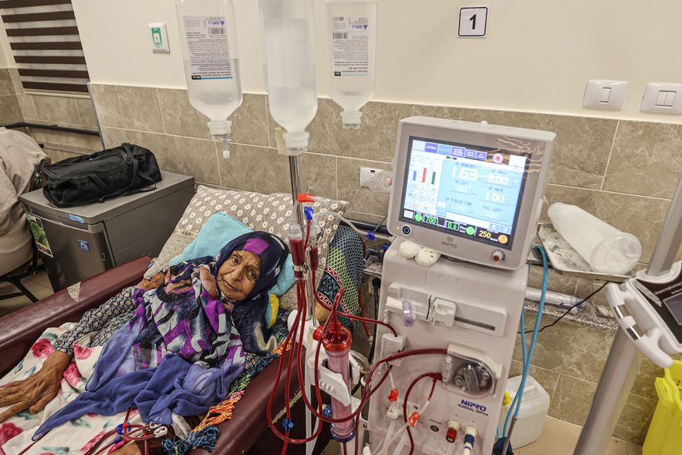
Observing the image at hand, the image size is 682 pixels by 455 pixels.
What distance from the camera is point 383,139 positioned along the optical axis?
165 centimetres

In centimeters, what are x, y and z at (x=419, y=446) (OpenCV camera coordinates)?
(21, 57, 110)

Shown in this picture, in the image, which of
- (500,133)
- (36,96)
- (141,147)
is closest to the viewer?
(500,133)

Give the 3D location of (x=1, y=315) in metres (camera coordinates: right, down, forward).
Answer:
(-2.06, 0.53, 2.59)

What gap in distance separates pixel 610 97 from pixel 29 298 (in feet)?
9.92

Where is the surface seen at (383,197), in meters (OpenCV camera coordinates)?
(0.19, -0.13, 1.75)

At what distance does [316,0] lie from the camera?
1.58m

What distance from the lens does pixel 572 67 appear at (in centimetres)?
127

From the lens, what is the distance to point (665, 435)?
1380 millimetres

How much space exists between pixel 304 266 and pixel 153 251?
4.91 ft

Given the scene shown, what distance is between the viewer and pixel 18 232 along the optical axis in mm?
2193

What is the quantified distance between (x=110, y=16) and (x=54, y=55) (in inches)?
38.2

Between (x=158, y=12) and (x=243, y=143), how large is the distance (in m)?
0.75

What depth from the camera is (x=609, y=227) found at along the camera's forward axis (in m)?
0.98

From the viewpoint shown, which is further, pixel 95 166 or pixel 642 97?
pixel 95 166

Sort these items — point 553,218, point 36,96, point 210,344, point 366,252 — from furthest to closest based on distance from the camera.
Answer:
point 36,96
point 366,252
point 210,344
point 553,218

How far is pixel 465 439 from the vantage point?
1.00 meters

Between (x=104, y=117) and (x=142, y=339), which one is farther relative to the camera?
(x=104, y=117)

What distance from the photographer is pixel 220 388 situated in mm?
1296

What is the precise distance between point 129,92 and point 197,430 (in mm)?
1869

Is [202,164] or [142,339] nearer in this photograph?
[142,339]

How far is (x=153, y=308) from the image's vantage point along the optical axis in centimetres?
149

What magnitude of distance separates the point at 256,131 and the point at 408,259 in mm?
1267
